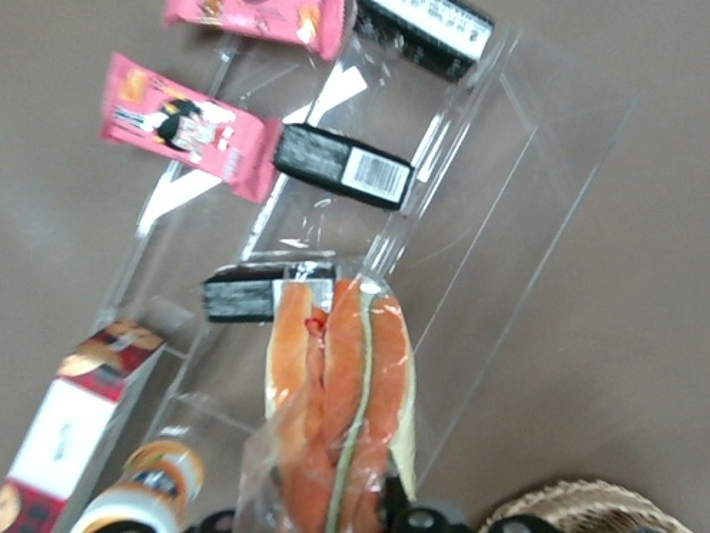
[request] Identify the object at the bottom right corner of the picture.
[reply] It is a woven basket, only partly in view.
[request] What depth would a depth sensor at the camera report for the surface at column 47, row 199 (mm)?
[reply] 441
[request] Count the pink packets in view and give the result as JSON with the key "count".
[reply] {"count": 2}
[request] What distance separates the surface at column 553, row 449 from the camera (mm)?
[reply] 467
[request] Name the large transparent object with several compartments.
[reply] clear plastic tray
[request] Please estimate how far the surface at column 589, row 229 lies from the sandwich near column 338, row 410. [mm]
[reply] 359
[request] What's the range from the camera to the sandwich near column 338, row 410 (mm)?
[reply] 148
